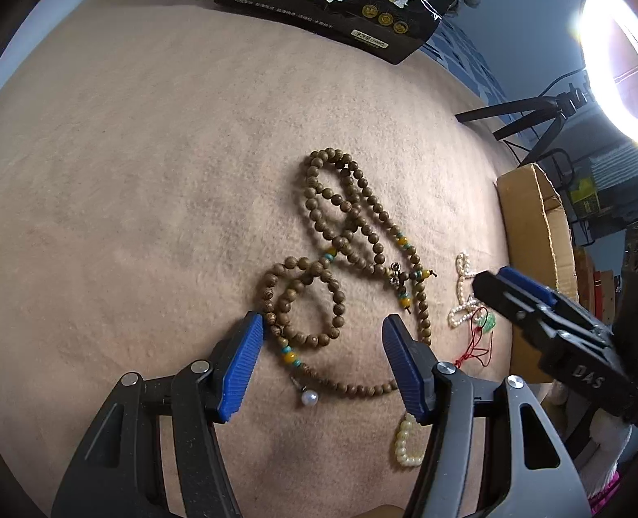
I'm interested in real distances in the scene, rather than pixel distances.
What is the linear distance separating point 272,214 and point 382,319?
87 millimetres

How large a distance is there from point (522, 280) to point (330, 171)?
170mm

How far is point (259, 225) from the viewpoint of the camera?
0.414 ft

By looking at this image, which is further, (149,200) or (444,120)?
(444,120)

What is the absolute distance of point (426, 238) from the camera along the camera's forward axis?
0.173 meters

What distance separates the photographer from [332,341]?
0.424 ft

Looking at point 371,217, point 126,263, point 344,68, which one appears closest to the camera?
point 126,263

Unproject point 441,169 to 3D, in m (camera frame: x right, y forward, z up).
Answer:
(0.113, 0.203, 0.082)

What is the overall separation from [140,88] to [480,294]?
253 millimetres

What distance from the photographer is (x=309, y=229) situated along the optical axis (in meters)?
0.137

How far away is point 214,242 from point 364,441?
143 millimetres

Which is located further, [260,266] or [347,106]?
[347,106]

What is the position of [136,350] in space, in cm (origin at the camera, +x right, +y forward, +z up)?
(-8.5, 8.9, -4.3)

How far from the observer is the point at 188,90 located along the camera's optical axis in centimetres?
12.1

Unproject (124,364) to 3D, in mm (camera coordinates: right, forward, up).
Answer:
(-91, 85, -50)

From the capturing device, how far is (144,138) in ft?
0.348

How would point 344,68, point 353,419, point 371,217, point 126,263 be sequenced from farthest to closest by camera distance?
1. point 344,68
2. point 371,217
3. point 353,419
4. point 126,263

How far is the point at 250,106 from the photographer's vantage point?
0.137 meters

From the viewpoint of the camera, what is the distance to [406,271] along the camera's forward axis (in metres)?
0.149

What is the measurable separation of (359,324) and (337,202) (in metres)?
0.070

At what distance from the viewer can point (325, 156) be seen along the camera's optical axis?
137 millimetres

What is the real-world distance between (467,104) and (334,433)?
438mm

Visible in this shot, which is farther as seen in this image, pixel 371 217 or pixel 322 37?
pixel 322 37
